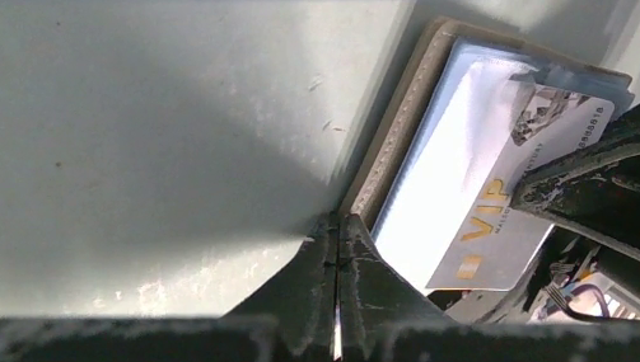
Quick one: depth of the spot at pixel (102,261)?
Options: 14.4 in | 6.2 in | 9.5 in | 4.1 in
4.1 in
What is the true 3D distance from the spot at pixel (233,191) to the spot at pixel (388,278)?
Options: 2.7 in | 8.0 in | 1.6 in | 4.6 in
1.6 in
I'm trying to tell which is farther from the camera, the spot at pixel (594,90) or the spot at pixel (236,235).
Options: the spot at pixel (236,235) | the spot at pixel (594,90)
the spot at pixel (594,90)
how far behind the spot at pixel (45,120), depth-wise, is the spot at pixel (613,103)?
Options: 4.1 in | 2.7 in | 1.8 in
4.1 in
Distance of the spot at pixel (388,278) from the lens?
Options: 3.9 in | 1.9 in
3.9 in
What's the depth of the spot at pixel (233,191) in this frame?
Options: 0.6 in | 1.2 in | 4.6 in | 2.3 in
4.6 in
